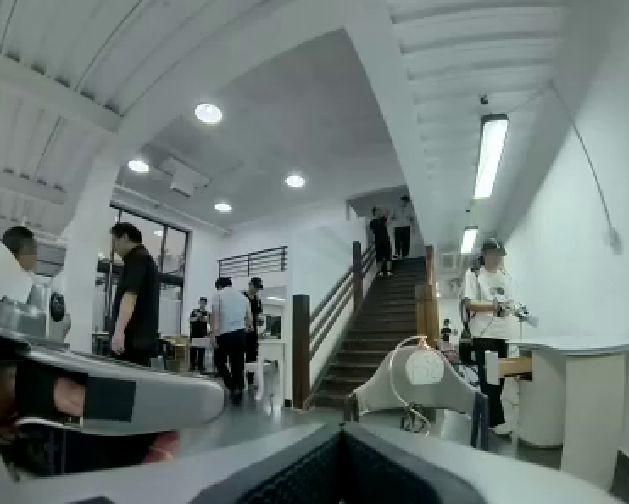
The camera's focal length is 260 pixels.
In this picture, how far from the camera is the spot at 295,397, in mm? 2501 mm
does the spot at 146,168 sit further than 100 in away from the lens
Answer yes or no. yes
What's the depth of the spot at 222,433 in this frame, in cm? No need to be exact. 174 cm
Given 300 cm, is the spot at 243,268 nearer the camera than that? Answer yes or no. no
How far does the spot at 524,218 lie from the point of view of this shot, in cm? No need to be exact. 248 cm
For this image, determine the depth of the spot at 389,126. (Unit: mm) 1930 mm
